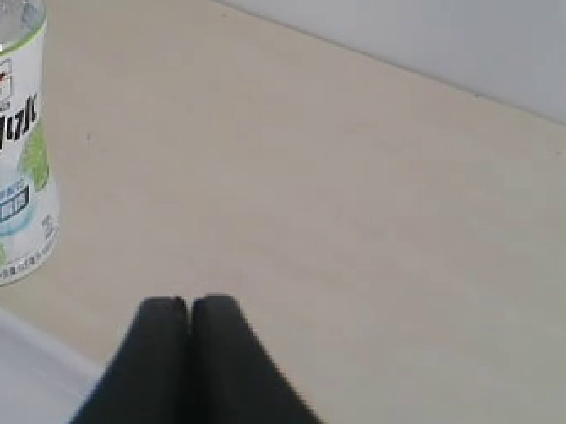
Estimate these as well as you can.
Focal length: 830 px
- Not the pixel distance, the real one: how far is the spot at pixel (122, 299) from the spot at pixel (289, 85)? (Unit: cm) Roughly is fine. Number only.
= 20
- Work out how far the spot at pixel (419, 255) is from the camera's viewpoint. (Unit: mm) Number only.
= 466
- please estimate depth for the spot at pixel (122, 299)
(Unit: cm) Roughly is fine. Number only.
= 41
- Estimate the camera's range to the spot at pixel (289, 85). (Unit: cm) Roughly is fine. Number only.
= 54
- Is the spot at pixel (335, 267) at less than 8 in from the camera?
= no
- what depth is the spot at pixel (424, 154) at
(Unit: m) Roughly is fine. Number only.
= 0.52
